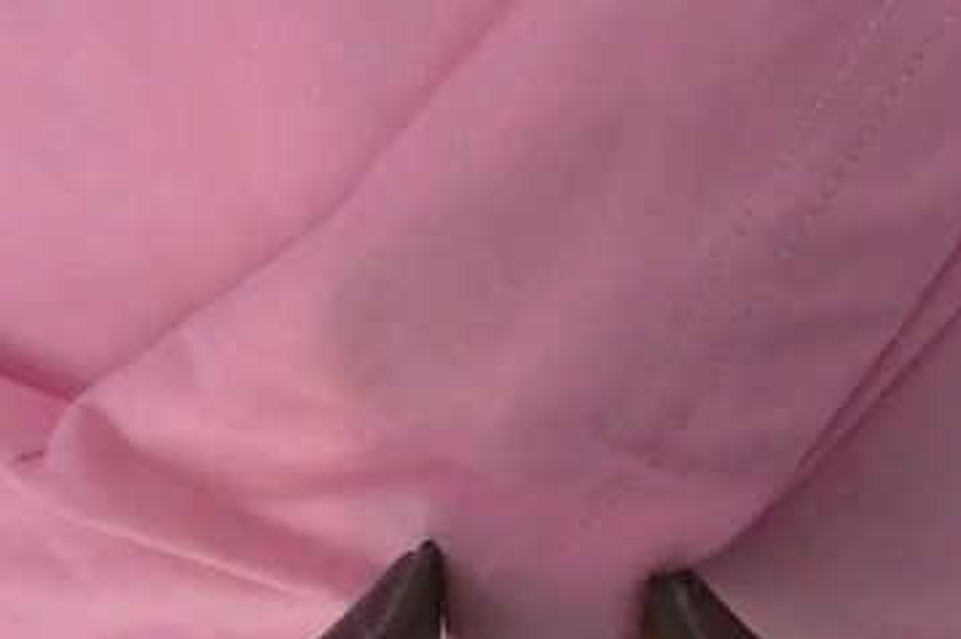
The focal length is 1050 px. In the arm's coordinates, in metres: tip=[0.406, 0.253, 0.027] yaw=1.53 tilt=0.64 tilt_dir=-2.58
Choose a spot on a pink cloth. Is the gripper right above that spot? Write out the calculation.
Pink cloth: at (854, 200)
Spot straight below the gripper: (539, 578)
Gap right in the image ≈ 0.038 m
Gap up in the image ≈ 0.054 m
Image right, in the arm's axes = (cos(yaw), sin(yaw)) = (cos(1.53), sin(1.53)) = (0.041, 0.999)
Image up, in the arm's axes = (-sin(yaw), cos(yaw)) = (-0.999, 0.041)
Move = gap right · image right + gap up · image up = 0.038 · (0.041, 0.999) + 0.054 · (-0.999, 0.041) = (-0.052, 0.040) m
New position = tip + move = (0.406, 0.253) + (-0.052, 0.040) = (0.354, 0.293) m
Length of the move = √((-0.052)² + 0.040²) = 0.066 m
Lined up (within 0.02 m)? 0.066 ≥ 0.02, so no
